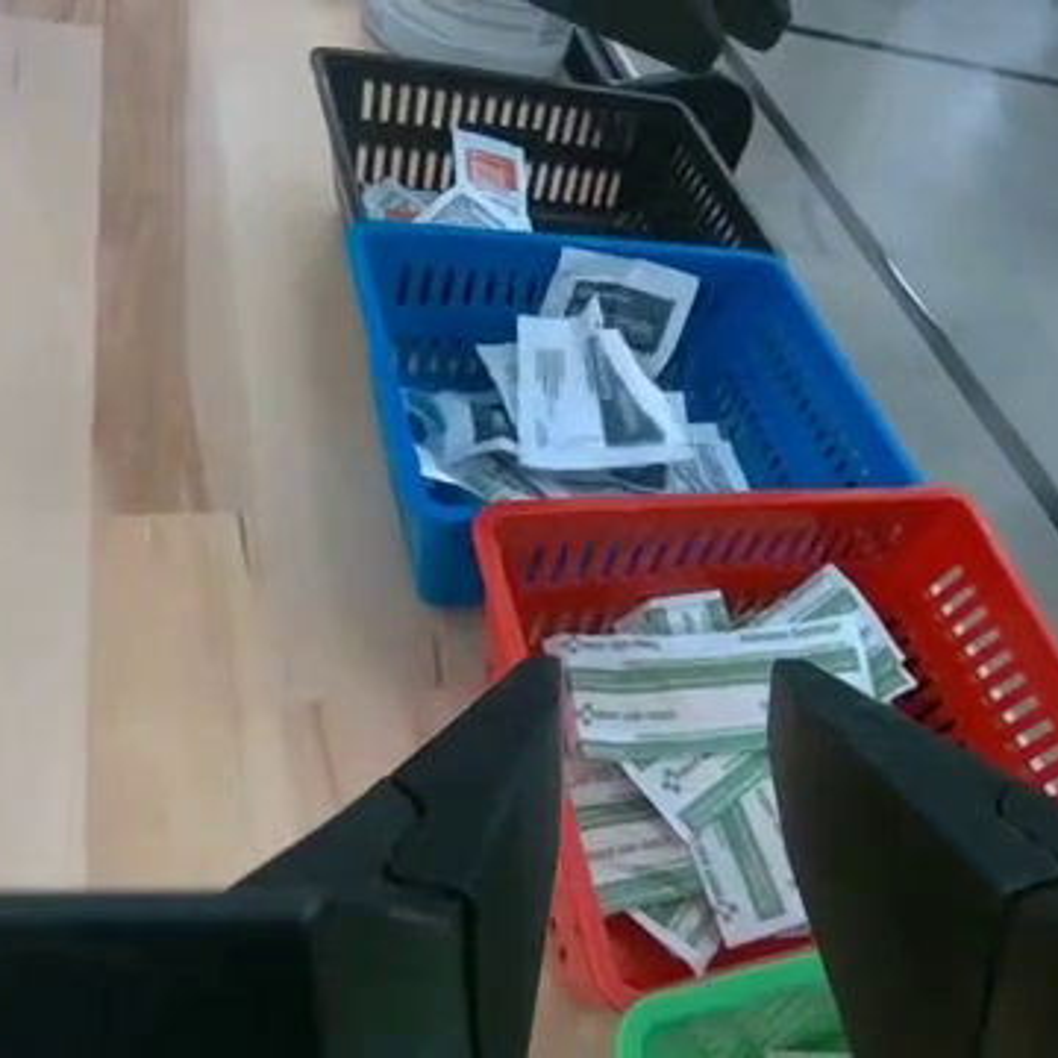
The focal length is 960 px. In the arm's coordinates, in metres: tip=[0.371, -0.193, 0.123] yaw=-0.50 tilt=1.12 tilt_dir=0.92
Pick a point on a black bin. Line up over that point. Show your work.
Black bin: pixel (630, 177)
Spot straight below the gripper: (436, 1022)
Offset right in the picture ≈ 0.044 m
Offset up in the picture ≈ 0.333 m
Picture right, in the arm's axes = (cos(yaw), sin(yaw)) = (cos(-0.50), sin(-0.50)) = (0.878, -0.479)
Picture up, in the arm's axes = (-sin(yaw), cos(yaw)) = (0.479, 0.878)
Move = offset right · picture right + offset up · picture up = 0.044 · (0.878, -0.479) + 0.333 · (0.479, 0.878) = (0.198, 0.271) m
Goal = tip + move = (0.371, -0.193) + (0.198, 0.271) = (0.569, 0.078) m
Length of the move = √(0.198² + 0.271²) = 0.336 m
Lined up to begin with (within 0.02 m)? 0.336 ≥ 0.02, so no
